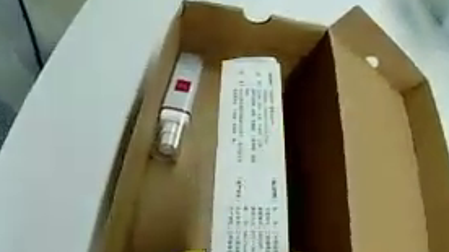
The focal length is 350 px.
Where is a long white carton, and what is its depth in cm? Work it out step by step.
Position in the image: (249, 220)
Endpoints: (215, 189), (285, 193)
Size in the image = sqrt((285 - 215)^2 + (193 - 189)^2) = 70 px
Actual size ≈ 2.5 cm
Distance from the camera = focal length * actual size / size in the image = 350 * 2.5 / 70 = 12.5 cm
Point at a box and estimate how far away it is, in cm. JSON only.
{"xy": [371, 192], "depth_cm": 24.9}
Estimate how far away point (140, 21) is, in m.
0.425
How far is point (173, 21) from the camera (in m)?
0.302
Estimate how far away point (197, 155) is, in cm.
32.0
